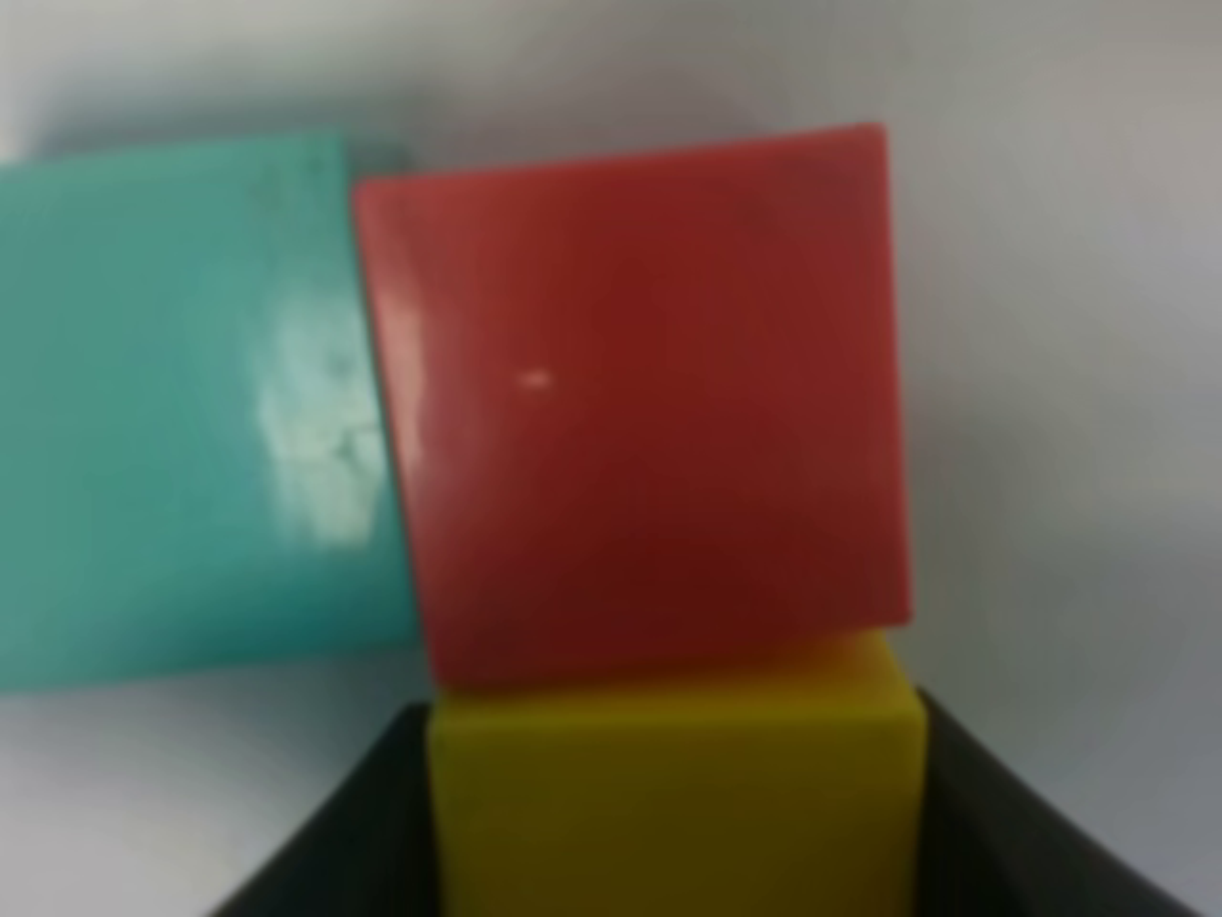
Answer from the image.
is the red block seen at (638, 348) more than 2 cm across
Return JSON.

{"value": true}

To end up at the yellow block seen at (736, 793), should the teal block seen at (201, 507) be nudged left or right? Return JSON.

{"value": "right"}

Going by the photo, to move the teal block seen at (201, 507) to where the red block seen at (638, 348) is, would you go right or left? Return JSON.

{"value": "right"}

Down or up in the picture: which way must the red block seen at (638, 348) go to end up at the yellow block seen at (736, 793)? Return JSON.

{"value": "down"}

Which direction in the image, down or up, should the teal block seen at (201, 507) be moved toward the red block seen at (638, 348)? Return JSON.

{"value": "up"}

